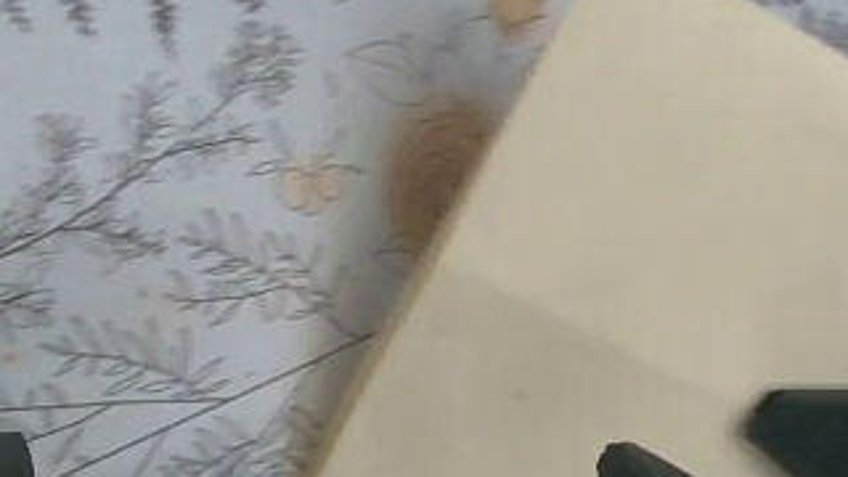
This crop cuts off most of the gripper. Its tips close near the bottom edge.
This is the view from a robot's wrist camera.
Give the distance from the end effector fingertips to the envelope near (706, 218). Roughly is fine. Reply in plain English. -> 115 mm.
